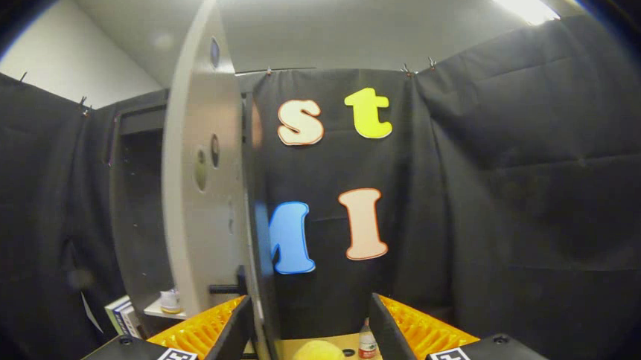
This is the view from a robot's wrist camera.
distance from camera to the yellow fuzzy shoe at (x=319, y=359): 0.548 meters
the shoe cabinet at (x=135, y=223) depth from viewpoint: 0.528 meters
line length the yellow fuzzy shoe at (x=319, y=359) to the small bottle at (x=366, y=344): 0.166 meters
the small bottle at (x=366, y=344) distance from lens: 0.575 meters
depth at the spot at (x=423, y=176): 0.917 meters
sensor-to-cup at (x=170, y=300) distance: 0.463 meters
